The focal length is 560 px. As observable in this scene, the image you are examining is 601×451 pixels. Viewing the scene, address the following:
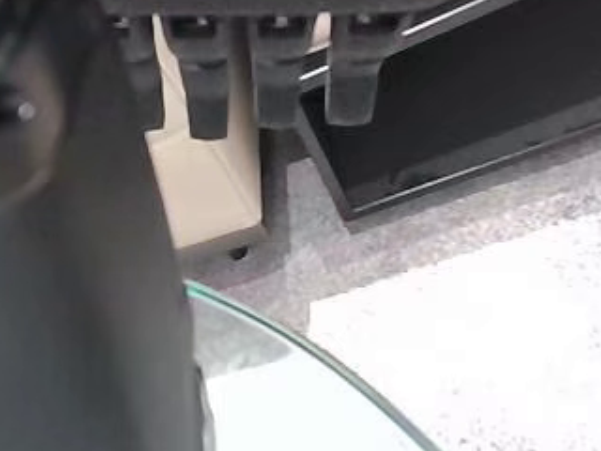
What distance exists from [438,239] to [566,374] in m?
0.16

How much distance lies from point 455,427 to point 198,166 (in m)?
0.29

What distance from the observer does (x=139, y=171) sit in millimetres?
69

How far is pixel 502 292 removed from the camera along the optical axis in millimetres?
517

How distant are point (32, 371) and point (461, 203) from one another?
1.854 ft

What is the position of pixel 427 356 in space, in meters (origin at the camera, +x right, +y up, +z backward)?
(0.102, -0.106, -0.508)

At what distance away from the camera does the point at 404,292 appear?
0.56 meters

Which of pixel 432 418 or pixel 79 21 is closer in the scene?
pixel 79 21

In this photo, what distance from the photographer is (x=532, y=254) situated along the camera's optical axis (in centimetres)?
52.9

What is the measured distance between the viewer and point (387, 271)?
0.57 m

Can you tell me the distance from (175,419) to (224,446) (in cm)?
7.9

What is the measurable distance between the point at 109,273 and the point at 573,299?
1.601 ft

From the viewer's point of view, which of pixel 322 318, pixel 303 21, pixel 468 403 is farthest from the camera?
pixel 322 318

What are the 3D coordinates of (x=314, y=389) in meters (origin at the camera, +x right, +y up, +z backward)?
(0.003, -0.043, -0.160)

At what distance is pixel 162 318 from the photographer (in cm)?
7.5

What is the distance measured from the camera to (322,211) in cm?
66.2

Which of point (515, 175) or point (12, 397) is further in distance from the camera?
point (515, 175)

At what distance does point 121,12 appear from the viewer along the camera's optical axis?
0.07 metres

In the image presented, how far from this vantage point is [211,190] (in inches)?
20.21

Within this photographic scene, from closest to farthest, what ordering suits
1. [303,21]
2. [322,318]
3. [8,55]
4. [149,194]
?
[8,55]
[149,194]
[303,21]
[322,318]

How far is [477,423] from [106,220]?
17.60 inches

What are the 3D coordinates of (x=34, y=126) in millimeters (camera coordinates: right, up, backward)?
(-25, 9, -51)
